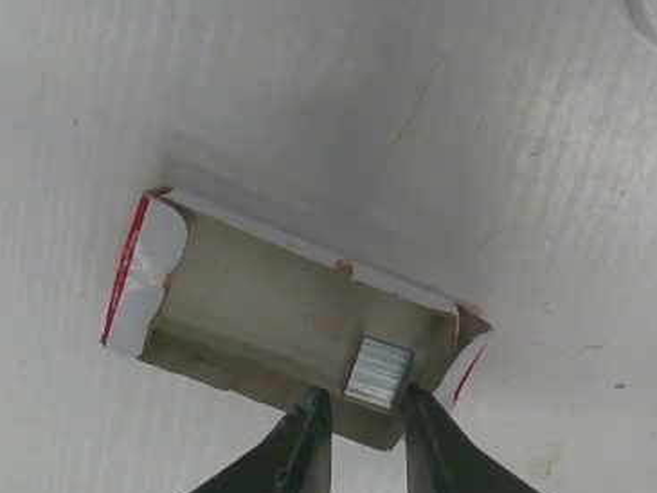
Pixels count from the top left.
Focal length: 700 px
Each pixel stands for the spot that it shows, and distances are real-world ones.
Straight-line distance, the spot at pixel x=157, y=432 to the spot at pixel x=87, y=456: 2.1 centimetres.
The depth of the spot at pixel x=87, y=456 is 17.8 centimetres.
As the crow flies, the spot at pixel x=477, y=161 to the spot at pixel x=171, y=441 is 10.1 centimetres.
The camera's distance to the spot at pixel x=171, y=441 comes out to 17.4 centimetres.
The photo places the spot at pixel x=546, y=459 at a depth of 16.3 centimetres.
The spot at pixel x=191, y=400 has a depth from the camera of 16.9 centimetres.
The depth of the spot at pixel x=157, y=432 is 17.3 centimetres.
